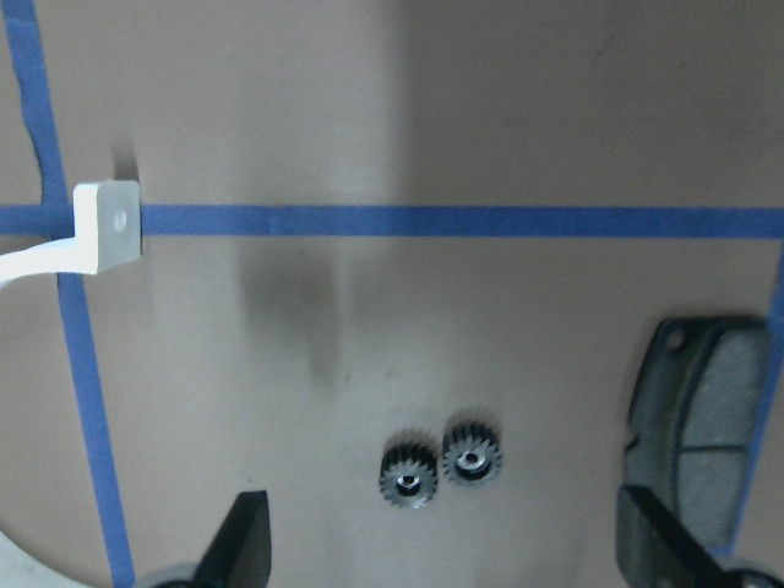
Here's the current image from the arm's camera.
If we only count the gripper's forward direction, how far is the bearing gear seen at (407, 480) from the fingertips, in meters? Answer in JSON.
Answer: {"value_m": 0.05}
